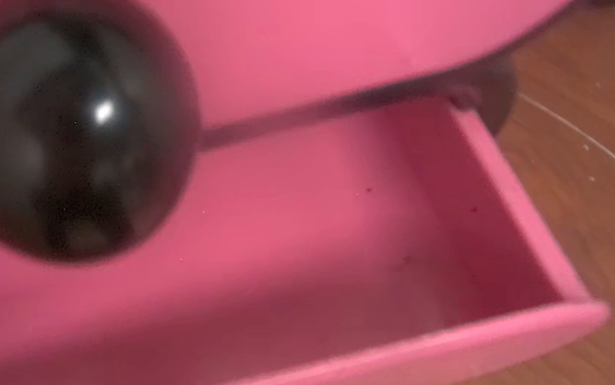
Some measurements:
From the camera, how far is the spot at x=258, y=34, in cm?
Maybe 7.3 cm.
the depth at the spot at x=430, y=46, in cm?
9.1 cm, roughly.
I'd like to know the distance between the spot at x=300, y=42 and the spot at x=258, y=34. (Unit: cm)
The distance is about 0.8 cm.
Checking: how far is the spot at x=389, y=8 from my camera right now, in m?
0.081 m from the camera.
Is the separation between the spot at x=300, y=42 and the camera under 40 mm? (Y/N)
N
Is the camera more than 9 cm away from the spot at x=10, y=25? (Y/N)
N
